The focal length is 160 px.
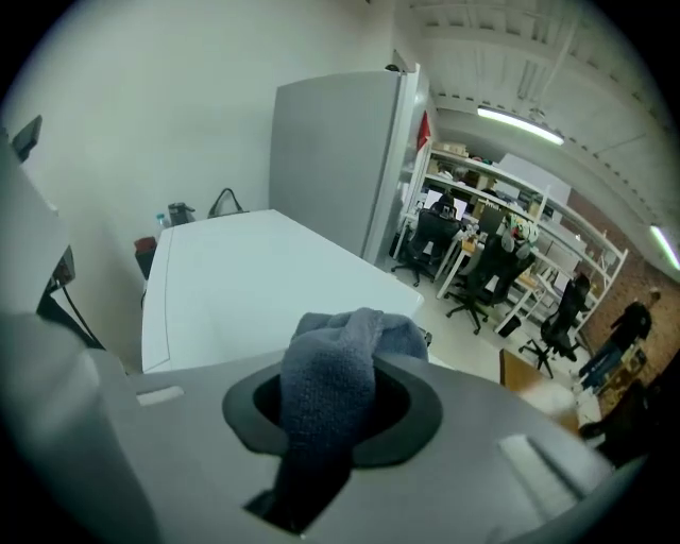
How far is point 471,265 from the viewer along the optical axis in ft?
4.558

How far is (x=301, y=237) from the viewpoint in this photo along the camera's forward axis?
0.919 ft

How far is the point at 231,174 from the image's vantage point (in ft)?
1.931

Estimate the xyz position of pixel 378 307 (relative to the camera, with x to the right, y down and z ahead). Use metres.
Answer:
(0.041, 0.041, 0.160)

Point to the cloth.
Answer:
(346,346)

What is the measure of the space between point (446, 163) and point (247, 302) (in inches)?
132.26

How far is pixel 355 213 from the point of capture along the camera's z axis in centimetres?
53.2

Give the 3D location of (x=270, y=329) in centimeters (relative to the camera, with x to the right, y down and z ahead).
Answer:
(-5.5, 5.0, 11.9)

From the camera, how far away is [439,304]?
5.815 ft

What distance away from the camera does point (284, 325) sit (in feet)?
0.409

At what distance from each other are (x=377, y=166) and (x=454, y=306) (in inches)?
80.05

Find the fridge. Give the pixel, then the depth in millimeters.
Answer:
(328,160), 495 millimeters

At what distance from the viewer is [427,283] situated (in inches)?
82.30

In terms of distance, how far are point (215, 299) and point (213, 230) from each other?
21.2cm

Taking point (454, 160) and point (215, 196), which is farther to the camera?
point (454, 160)

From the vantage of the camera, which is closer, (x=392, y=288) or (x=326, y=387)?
(x=326, y=387)

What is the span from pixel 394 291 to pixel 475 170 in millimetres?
3168

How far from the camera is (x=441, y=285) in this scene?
2.065 meters
